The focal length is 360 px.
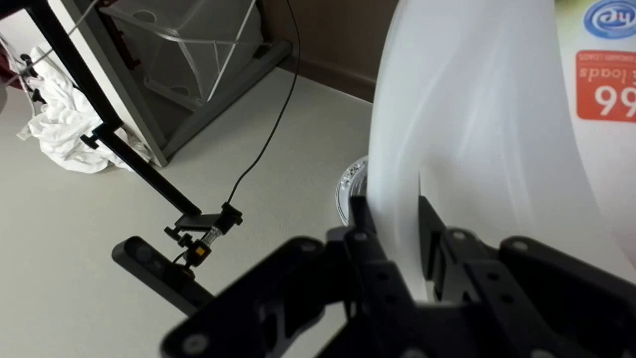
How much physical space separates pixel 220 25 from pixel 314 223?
0.93 m

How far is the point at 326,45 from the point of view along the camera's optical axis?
5.721ft

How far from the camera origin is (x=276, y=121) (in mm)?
1623

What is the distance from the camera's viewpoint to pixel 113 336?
108.9cm

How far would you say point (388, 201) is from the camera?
0.15m

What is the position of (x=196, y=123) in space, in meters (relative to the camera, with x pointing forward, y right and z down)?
(1.578, -0.539, -0.243)

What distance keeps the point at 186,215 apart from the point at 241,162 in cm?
77.2

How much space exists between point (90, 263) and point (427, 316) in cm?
144.2

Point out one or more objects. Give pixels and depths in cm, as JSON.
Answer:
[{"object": "handle", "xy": [397, 199], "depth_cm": 15.2}]

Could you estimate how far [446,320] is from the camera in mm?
90

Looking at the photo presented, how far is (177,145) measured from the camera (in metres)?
1.53

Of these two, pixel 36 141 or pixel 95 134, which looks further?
pixel 36 141

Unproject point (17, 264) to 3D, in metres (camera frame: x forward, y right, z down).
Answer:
(1.272, -1.054, 0.294)

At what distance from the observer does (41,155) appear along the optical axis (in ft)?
5.32

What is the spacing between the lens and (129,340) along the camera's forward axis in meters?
1.08

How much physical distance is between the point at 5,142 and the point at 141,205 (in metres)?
0.89

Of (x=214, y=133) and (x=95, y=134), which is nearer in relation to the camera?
(x=95, y=134)

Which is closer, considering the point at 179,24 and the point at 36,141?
the point at 179,24
